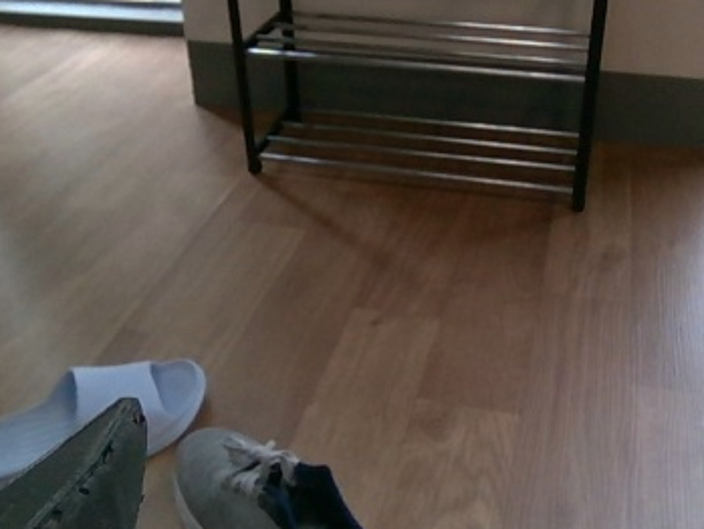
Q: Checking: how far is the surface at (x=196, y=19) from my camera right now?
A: about 143.2 cm
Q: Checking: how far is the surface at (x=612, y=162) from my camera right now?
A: about 127.4 cm
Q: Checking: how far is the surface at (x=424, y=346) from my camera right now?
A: about 90.1 cm
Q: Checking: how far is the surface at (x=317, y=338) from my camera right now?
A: about 92.1 cm
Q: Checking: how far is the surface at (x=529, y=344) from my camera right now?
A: about 89.5 cm
